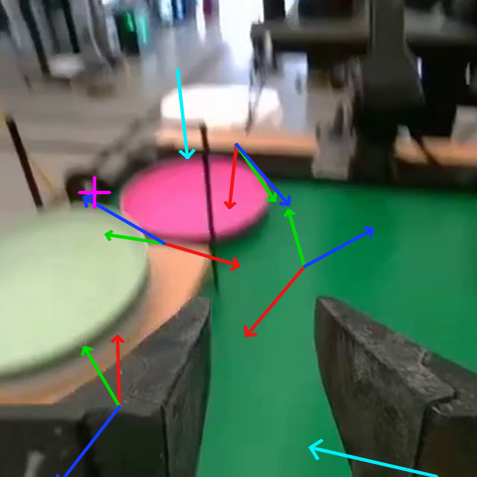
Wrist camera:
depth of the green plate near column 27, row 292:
361 millimeters
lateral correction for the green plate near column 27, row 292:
left
